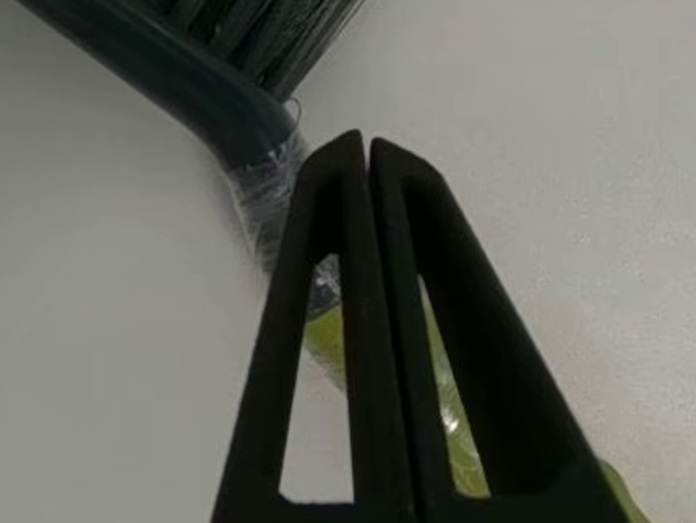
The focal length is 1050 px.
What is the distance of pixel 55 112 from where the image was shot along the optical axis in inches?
8.40

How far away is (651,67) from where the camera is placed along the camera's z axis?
216mm

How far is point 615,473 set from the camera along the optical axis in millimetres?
222

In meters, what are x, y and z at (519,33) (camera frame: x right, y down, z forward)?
(0.035, -0.047, 0.213)

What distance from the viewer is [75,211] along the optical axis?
0.218 meters

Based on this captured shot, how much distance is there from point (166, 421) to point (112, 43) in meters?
0.091

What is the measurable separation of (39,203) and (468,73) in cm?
9.3

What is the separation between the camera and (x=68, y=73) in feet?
0.695

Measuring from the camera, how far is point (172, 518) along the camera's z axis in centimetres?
23.3

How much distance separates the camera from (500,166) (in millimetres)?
219

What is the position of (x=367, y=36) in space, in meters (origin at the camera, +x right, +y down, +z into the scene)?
(0.004, -0.046, 0.212)

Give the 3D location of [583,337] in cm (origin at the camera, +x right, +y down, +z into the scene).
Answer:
(5.0, 1.6, 22.7)

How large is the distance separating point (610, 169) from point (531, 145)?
17 mm

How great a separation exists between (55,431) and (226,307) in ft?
0.154

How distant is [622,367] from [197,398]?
0.092 m

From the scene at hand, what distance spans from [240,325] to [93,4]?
8.2cm

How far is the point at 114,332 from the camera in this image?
0.224 m

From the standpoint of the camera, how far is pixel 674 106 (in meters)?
0.218
